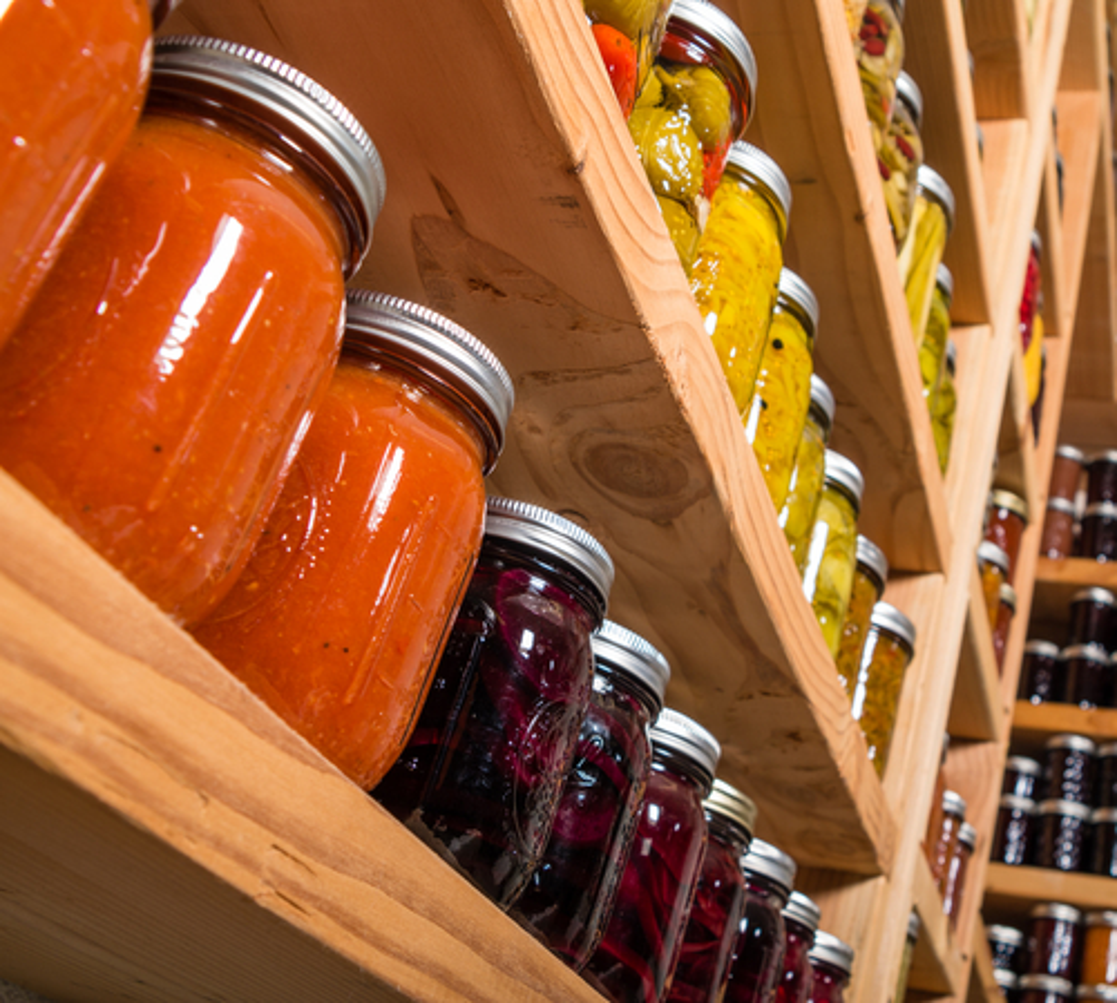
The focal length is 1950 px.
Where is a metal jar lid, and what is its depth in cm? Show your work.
Location: (282, 117)
Edge pixels: (168, 36), (383, 202)
Size in the image = √((383 − 168)² + (202 − 36)²) = 272 px
Real size ≈ 9.4 cm
Depth = focal length × real size ÷ size in the image = 1950 × 9.4 ÷ 272 = 67.4 cm
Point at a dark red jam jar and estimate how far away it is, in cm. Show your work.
Location: (508, 700)
Edge pixels: (463, 870), (552, 512)
Size in the image = √((552 − 463)² + (870 − 512)²) = 369 px
Real size ≈ 15.4 cm
Depth = focal length × real size ÷ size in the image = 1950 × 15.4 ÷ 369 = 81.4 cm
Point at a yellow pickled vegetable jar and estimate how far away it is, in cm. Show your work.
Location: (742, 264)
Edge pixels: (742, 416), (751, 146)
Size in the image = √((751 − 742)² + (416 − 146)²) = 270 px
Real size ≈ 14.0 cm
Depth = focal length × real size ÷ size in the image = 1950 × 14.0 ÷ 270 = 101.1 cm
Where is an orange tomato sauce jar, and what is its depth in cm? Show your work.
Location: (369, 539)
Edge pixels: (311, 740), (436, 316)
Size in the image = √((436 − 311)² + (740 − 316)²) = 442 px
Real size ≈ 16.3 cm
Depth = focal length × real size ÷ size in the image = 1950 × 16.3 ÷ 442 = 71.9 cm
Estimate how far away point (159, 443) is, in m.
0.614
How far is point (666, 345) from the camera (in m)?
0.853
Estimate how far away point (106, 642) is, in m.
0.555
